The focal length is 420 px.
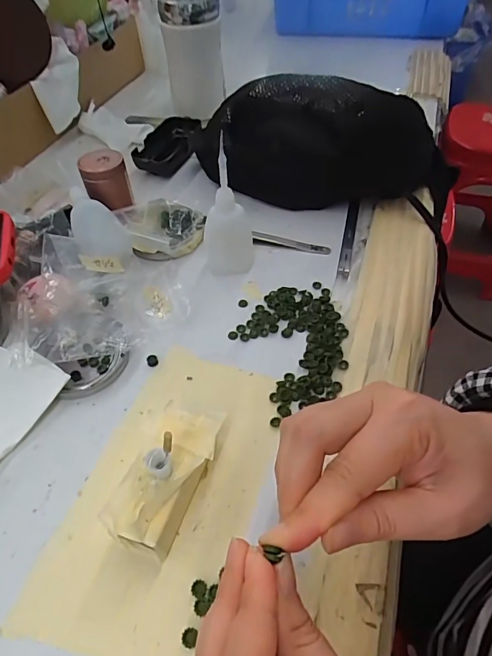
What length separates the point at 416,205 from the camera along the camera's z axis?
43.1 centimetres

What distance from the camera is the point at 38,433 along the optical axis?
0.979 feet

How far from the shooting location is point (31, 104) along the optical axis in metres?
0.512

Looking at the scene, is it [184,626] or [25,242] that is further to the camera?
[25,242]

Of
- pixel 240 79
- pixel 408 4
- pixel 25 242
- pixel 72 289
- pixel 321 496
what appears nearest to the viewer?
pixel 321 496

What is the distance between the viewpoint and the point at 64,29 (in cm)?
54.6

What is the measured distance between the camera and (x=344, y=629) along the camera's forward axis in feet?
0.733

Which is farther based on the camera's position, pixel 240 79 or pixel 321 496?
pixel 240 79

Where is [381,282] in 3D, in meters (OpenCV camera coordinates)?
(0.121, -0.040, 0.376)

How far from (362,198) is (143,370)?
0.291 metres

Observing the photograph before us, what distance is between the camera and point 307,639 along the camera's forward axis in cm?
15.3

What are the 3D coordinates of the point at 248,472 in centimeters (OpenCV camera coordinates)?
(0.1, 9.6, 27.8)

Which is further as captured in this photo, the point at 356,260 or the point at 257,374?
the point at 356,260

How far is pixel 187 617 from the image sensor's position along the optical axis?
0.743ft

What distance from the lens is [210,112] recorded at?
0.596 m

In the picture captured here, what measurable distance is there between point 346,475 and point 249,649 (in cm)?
7.0

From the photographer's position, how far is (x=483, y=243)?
5.365ft

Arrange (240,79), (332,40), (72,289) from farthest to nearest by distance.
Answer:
(240,79) > (332,40) > (72,289)

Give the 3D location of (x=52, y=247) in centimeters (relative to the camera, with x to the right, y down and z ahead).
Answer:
(-15.0, -6.3, 32.6)

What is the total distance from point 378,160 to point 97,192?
11.06 inches

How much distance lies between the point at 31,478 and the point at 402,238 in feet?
1.256

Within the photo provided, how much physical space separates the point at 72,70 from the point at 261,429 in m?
0.518

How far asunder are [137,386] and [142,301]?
0.088 meters
